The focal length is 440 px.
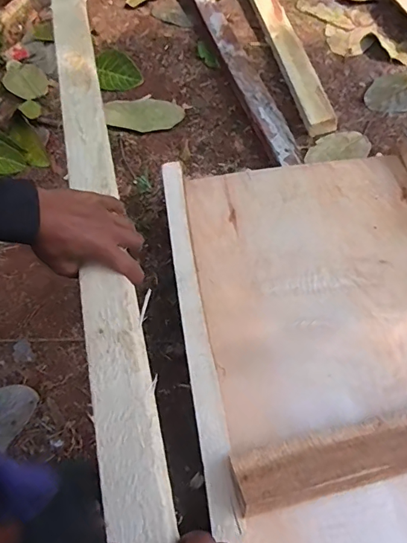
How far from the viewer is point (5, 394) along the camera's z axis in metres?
0.678

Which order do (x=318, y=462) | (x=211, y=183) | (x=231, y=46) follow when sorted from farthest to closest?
(x=231, y=46) > (x=211, y=183) > (x=318, y=462)

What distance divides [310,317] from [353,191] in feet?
0.861

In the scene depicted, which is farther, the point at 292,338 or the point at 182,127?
the point at 182,127

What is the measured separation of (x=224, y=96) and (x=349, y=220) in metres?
0.456

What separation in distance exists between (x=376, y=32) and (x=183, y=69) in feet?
1.688

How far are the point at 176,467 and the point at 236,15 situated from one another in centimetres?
115.3

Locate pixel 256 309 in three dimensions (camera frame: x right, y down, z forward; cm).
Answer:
(8.3, 5.9, 69.7)

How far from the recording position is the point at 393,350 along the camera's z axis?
2.139ft

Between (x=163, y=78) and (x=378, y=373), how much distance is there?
0.835 meters

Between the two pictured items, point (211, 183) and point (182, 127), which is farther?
point (182, 127)

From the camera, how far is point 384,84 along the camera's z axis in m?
1.018

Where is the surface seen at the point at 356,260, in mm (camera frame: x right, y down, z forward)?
(251, -19, 727)

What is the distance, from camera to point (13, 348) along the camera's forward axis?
72.3cm

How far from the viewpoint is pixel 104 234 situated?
48.8cm

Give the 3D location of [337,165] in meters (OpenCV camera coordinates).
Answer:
(0.257, -0.204, 0.836)

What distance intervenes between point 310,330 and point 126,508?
383mm

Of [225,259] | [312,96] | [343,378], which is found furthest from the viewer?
[312,96]

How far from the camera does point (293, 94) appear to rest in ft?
3.246

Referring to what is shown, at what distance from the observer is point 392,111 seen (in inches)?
38.35

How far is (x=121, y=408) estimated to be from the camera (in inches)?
17.30

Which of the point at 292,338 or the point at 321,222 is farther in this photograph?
the point at 321,222

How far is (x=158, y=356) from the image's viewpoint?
0.699m
